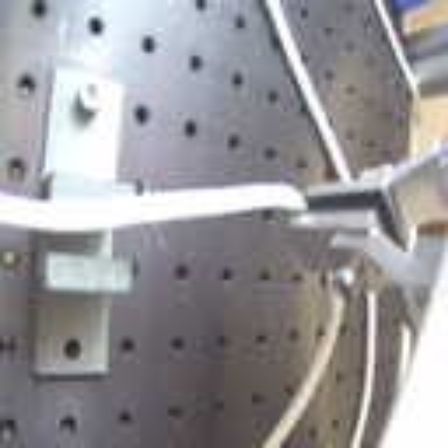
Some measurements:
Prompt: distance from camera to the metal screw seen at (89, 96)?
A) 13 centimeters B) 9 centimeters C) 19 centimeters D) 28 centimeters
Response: A

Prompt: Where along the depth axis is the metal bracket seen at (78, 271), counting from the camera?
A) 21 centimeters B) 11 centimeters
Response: B

